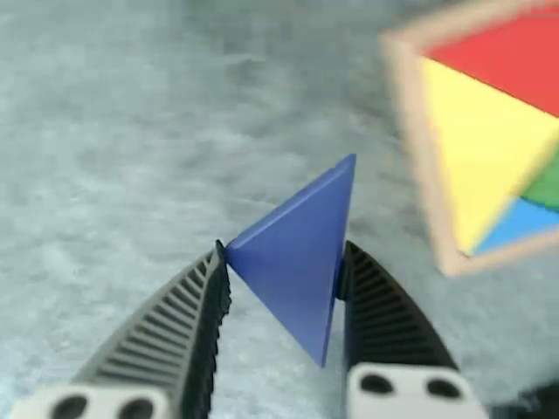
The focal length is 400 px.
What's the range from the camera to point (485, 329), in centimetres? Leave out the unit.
21.5
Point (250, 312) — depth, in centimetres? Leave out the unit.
20.5
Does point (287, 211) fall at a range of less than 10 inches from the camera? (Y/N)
Y.
